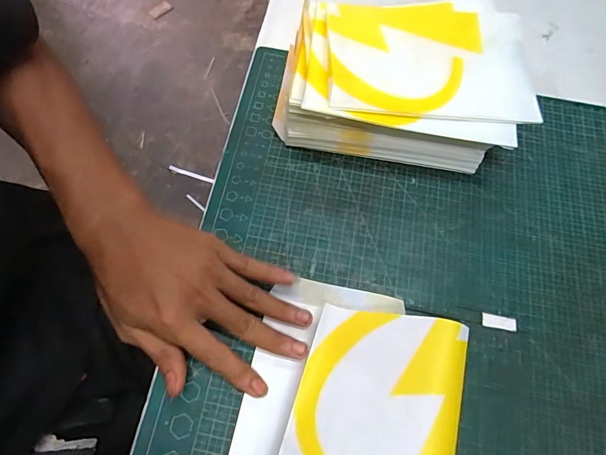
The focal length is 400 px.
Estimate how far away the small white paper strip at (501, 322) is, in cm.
32.8
